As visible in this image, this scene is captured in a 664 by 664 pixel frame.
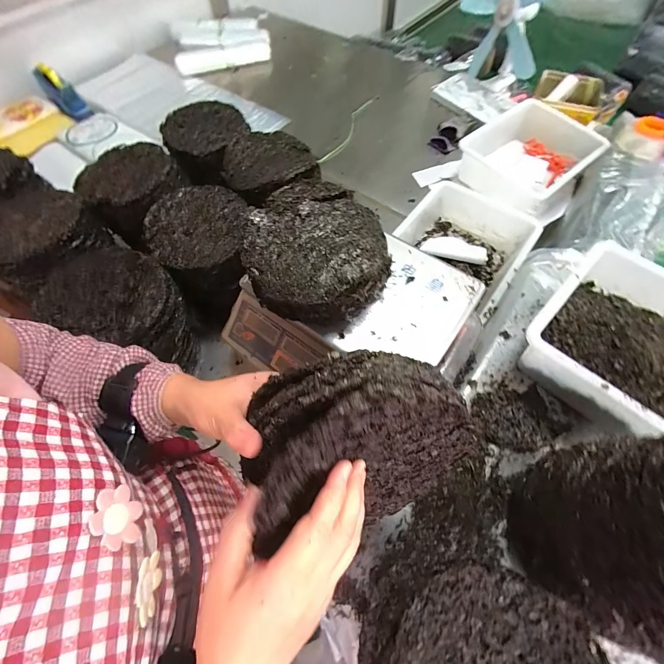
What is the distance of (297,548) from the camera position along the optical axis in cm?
21.2

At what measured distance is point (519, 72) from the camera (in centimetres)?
126.8

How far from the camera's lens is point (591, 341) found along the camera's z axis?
51.8 centimetres

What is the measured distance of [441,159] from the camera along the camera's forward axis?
112.6cm

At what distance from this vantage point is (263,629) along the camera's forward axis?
202 millimetres

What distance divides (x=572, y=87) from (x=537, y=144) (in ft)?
0.803

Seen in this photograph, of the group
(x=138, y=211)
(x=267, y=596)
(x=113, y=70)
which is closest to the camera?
(x=267, y=596)

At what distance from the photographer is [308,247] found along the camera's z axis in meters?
0.469

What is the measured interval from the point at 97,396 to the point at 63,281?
14.63 inches

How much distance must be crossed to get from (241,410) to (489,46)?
1.536 metres

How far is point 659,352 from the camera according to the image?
480mm

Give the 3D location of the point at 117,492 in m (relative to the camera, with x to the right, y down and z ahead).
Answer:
(-0.149, 0.112, 0.229)

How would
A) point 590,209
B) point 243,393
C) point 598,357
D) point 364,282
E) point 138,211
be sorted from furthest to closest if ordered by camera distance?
point 590,209 > point 138,211 > point 598,357 > point 364,282 > point 243,393

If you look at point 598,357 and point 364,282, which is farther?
point 598,357

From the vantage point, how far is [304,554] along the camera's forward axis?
8.23 inches

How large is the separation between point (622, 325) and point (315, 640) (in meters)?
0.903

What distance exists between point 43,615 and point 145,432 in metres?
0.158

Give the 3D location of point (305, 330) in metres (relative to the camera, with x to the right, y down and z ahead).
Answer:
(-0.041, -0.003, 0.515)

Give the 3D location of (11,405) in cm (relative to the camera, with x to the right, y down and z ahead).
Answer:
(-20.9, 4.8, 21.4)

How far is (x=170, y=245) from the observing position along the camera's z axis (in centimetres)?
65.0

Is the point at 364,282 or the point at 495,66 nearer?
the point at 364,282

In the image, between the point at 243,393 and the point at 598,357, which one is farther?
the point at 598,357

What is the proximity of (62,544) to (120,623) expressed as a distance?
2.43 inches
